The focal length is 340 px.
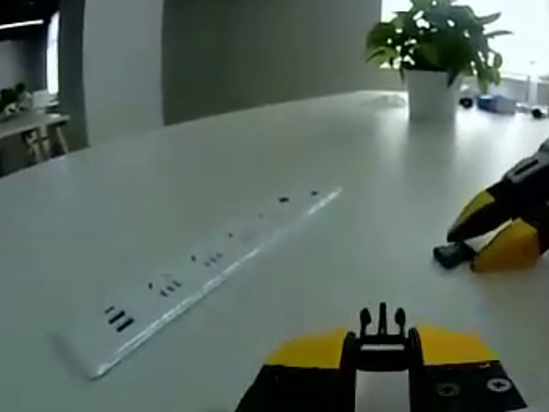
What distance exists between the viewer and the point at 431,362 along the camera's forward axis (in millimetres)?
77

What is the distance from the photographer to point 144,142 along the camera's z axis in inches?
26.40

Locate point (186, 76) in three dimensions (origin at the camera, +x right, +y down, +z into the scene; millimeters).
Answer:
(-848, -1113, 2881)

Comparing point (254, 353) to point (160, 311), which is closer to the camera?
point (254, 353)

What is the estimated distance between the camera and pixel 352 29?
202.9 centimetres

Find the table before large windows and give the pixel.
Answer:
(341, 146)

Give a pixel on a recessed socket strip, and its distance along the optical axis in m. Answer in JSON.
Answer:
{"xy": [199, 280], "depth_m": 0.230}

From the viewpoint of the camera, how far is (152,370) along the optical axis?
0.157m

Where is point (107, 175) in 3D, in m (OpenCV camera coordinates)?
(-0.258, -0.038, 0.475)

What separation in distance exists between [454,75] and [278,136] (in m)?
0.430

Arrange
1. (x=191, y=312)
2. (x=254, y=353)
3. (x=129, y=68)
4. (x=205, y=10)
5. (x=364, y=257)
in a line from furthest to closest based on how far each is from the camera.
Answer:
(x=205, y=10), (x=129, y=68), (x=364, y=257), (x=191, y=312), (x=254, y=353)

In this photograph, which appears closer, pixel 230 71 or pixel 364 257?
pixel 364 257

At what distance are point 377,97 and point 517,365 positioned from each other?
1284 mm

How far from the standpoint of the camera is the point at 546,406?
0.097m

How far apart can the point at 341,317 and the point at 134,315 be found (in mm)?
128

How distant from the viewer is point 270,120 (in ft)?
2.703

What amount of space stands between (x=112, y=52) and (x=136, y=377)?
2291 mm

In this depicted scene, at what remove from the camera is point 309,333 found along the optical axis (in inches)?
6.96

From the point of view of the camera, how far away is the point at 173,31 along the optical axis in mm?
2799
